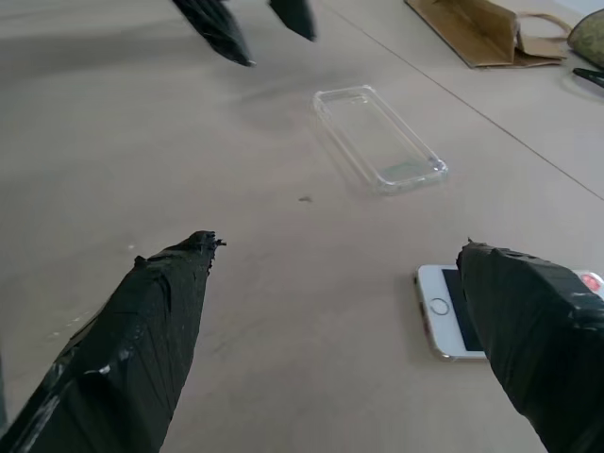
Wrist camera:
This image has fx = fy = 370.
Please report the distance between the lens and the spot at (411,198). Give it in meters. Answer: Depth: 0.257 meters.
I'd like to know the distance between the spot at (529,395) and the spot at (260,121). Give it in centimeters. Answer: approx 26.5 centimeters
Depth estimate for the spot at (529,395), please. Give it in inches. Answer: It's 2.7 inches away.
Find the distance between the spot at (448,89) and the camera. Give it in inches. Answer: Roughly 14.0 inches.
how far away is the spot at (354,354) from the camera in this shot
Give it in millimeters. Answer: About 181 millimeters from the camera.
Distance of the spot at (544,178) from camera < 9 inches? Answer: nope
